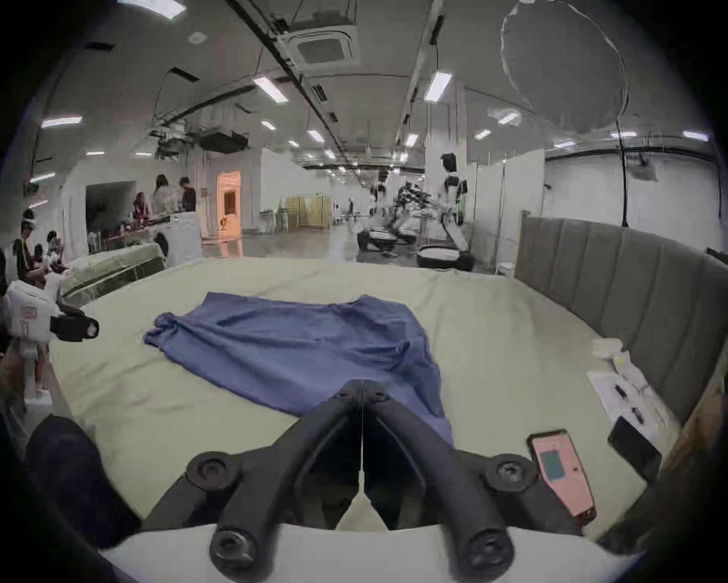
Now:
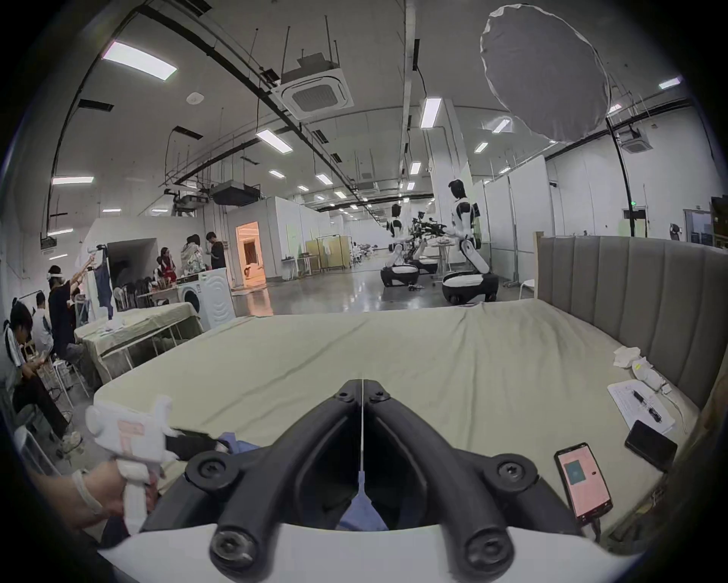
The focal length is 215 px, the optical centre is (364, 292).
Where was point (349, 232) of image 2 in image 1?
[332, 193]
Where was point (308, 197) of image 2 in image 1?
[297, 153]
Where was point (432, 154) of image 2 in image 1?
[432, 129]
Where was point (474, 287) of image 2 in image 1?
[449, 262]
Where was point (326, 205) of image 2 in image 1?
[314, 163]
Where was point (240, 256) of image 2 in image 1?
[218, 205]
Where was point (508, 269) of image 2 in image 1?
[486, 253]
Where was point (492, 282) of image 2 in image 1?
[468, 260]
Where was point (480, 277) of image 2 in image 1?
[457, 253]
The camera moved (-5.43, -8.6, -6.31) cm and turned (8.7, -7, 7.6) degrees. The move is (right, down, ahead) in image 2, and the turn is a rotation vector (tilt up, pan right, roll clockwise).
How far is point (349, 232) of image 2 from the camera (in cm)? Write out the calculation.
In image 1: (332, 193)
Lens distortion: small
Without the rotation = (332, 193) rotated by (-8.7, 7, -7.6) degrees = (350, 234)
Shift in y = 234 − 232 = 2 px, too small to triangulate
Depth by eye ≈ 796.2 cm
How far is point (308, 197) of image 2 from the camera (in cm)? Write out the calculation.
In image 1: (297, 153)
Lens distortion: too large to triangulate
Depth by eye ≈ 797.2 cm
